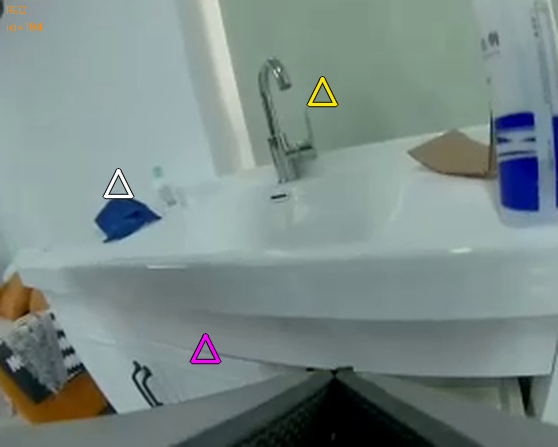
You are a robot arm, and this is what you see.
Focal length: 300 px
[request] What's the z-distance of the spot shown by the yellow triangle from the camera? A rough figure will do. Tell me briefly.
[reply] The camera is 81 centimetres from the spot shown by the yellow triangle.
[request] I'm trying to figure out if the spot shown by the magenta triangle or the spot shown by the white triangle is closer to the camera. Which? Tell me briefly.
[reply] The spot shown by the magenta triangle is closer to the camera.
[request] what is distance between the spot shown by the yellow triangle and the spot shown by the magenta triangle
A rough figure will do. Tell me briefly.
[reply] Just about 73 centimetres.
